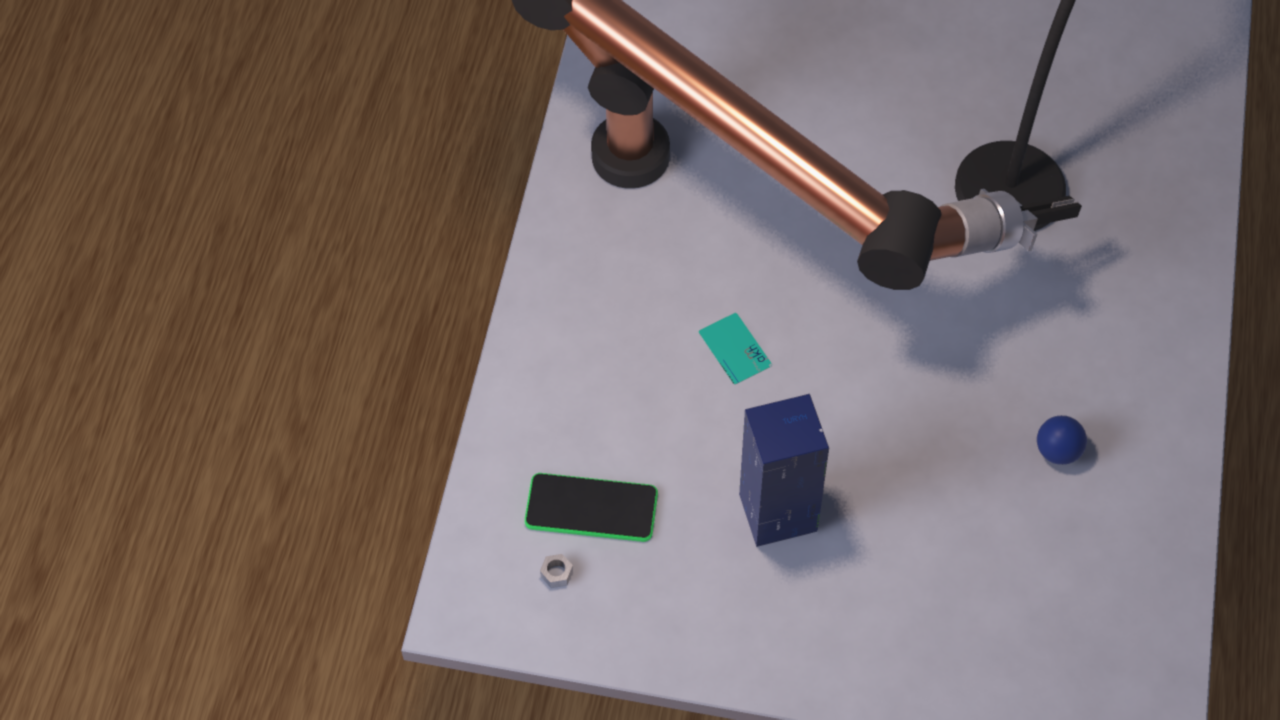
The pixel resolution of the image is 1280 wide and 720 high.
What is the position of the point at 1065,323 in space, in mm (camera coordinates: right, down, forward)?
(510, -44, 2530)

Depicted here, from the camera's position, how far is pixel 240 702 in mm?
3216

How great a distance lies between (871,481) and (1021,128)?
0.463 m

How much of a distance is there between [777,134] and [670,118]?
1.287 feet

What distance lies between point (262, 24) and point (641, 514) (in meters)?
1.821

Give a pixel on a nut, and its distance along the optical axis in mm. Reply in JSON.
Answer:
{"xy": [556, 562], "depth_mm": 2369}

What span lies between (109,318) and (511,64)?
2.797ft

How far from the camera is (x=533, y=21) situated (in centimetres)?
241.7

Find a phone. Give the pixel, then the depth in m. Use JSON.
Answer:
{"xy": [591, 507], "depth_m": 2.404}

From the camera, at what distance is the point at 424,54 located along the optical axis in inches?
151.34

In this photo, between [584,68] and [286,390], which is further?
[286,390]

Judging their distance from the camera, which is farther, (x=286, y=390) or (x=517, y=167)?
(x=517, y=167)

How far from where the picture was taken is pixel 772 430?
2.230 meters

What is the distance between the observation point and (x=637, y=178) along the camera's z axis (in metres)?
2.614

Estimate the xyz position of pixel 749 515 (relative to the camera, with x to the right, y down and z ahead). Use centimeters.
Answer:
(12.3, 17.5, 238.0)

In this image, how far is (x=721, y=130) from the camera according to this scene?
92.16 inches

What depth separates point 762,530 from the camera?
2351 mm

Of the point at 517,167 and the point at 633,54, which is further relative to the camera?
the point at 517,167

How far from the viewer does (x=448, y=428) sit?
3452 mm
